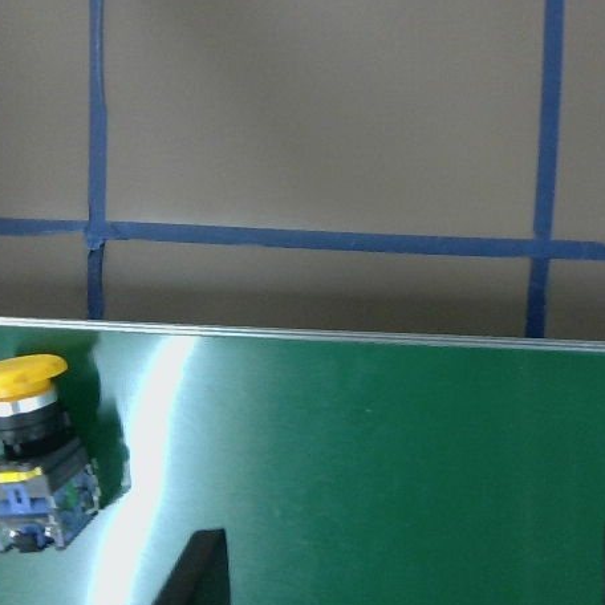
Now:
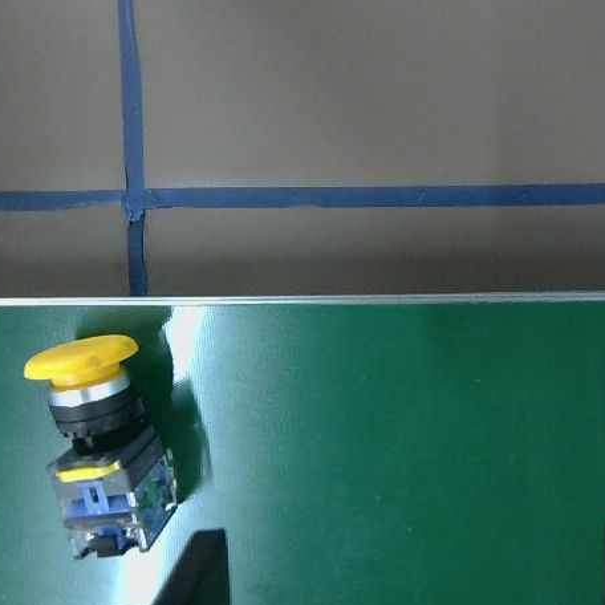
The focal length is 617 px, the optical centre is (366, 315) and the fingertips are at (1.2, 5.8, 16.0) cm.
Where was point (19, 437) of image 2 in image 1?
out of view
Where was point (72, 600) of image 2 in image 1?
out of view
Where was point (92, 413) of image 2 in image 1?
[20, 423]
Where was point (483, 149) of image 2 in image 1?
[410, 203]
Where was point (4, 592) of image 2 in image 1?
out of view
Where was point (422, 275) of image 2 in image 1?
[349, 312]
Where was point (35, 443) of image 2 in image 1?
out of view
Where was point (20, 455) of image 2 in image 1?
out of view
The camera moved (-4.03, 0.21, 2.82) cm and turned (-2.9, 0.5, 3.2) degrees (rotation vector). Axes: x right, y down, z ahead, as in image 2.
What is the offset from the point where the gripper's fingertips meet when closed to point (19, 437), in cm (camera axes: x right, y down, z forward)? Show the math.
Same point in image 1: out of view, so can't triangulate
Estimated depth: about 25.7 cm
Right of the camera = (x - centre x) * depth / focal length = (19 - 366) * 25.7 / 617 = -14.5 cm
Down from the camera = (y - centre y) * depth / focal length = (437 - 315) * 25.7 / 617 = 5.1 cm
From the fingertips = (right, down, depth) - fingertips = (-14.5, 5.1, 25.7) - (1.2, 5.8, 16.0) = (-15.7, -0.7, 9.7) cm
Between the fingers? no
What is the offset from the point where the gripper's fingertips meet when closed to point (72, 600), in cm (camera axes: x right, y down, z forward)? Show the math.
Same point in image 1: out of view, so can't triangulate
Estimated depth: about 26.3 cm
Right of the camera = (x - centre x) * depth / focal length = (72 - 366) * 26.3 / 617 = -12.5 cm
Down from the camera = (y - centre y) * depth / focal length = (600 - 315) * 26.3 / 617 = 12.1 cm
From the fingertips = (right, down, depth) - fingertips = (-12.5, 12.1, 26.3) - (1.2, 5.8, 16.0) = (-13.7, 6.3, 10.3) cm
Between the fingers? no
